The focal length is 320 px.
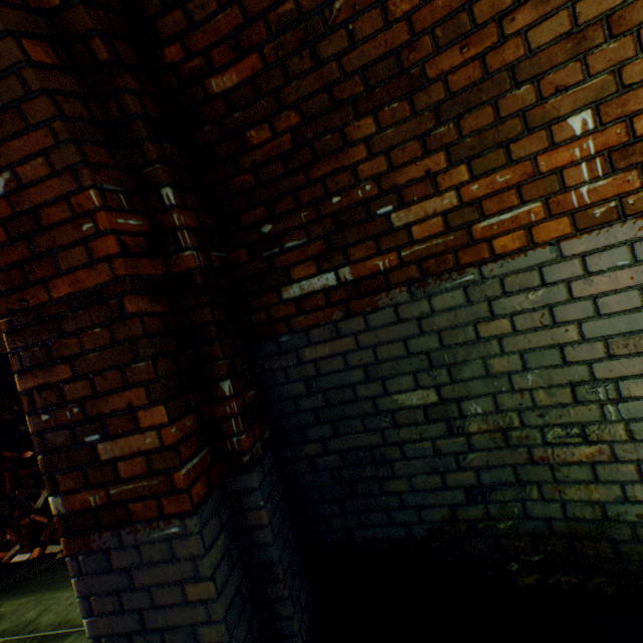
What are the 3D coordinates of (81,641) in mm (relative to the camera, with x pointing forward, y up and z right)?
(2379, -2368, -1773)

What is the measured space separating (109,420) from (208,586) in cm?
80

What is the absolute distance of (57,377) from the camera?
1.39 m

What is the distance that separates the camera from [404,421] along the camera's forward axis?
68.9 inches

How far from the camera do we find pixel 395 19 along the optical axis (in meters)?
1.40

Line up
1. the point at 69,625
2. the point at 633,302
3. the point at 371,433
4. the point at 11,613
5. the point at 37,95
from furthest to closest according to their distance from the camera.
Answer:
the point at 11,613
the point at 69,625
the point at 371,433
the point at 633,302
the point at 37,95

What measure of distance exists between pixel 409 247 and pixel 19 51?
165cm

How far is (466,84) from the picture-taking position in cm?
140

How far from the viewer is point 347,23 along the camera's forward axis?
4.71 ft

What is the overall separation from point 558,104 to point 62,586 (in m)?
5.71

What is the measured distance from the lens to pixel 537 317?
147 cm

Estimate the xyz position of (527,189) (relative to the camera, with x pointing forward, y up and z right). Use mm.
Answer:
(1402, 576, 901)

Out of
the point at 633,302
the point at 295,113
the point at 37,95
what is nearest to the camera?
the point at 37,95

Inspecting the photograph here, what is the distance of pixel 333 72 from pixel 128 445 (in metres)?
1.92

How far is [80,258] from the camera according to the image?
130cm

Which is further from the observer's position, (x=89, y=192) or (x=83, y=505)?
(x=83, y=505)

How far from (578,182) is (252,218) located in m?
1.53

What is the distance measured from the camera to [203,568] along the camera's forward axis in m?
1.33

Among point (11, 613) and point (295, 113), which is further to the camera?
point (11, 613)

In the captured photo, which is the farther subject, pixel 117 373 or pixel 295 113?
pixel 295 113

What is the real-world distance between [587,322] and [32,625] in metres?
4.57

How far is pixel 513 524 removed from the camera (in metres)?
1.63

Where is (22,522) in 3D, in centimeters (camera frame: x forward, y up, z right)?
(531, -333, -494)
